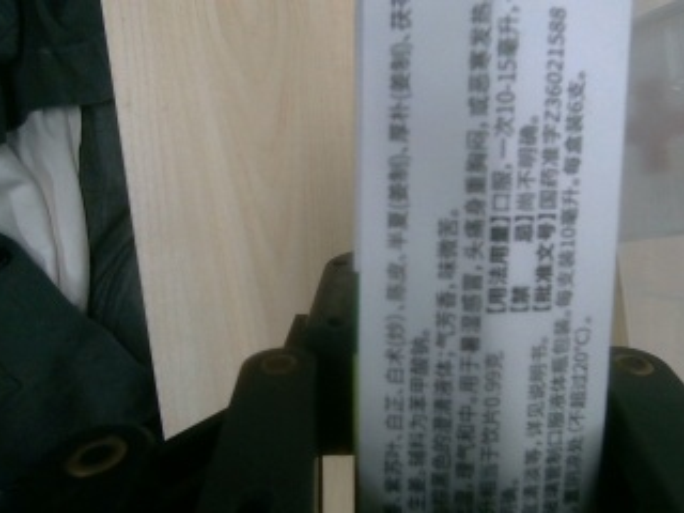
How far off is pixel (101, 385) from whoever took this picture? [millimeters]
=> 302
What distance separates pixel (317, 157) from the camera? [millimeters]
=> 212
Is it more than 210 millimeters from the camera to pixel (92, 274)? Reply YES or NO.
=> YES.
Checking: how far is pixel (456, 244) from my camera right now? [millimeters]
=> 60
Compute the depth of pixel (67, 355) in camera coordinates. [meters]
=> 0.299
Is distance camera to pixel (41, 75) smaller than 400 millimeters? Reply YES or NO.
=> YES.
